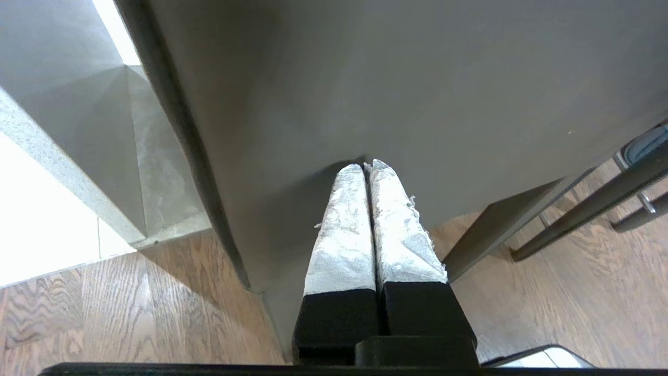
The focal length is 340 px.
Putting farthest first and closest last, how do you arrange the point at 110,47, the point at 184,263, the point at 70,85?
the point at 110,47, the point at 184,263, the point at 70,85

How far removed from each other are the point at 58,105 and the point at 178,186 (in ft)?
1.128

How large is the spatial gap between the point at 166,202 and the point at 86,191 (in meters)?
0.248

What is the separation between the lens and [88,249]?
0.720m

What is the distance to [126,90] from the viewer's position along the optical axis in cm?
96.4

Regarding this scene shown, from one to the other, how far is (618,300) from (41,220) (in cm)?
141.0

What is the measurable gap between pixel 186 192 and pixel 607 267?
1132mm

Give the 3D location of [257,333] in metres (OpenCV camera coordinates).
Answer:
(-0.165, 0.292, 0.700)

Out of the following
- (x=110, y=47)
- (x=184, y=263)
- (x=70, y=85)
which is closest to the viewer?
(x=70, y=85)

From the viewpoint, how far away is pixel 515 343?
779 mm

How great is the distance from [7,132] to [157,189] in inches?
17.03

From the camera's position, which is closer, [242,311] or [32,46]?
[32,46]

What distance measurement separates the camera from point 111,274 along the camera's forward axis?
703mm

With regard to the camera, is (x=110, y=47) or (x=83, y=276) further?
(x=110, y=47)

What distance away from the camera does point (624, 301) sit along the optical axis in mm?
878

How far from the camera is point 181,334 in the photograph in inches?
26.49

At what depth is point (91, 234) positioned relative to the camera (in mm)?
738

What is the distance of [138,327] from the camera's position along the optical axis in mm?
665

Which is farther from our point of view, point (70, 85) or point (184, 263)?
point (184, 263)

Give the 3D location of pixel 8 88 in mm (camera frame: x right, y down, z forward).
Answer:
(-386, -122, 392)

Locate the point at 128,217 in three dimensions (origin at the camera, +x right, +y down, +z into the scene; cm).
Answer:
(-43.6, 5.2, 70.3)

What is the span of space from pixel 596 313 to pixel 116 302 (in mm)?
1118

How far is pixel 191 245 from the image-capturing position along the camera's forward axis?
2.500 feet
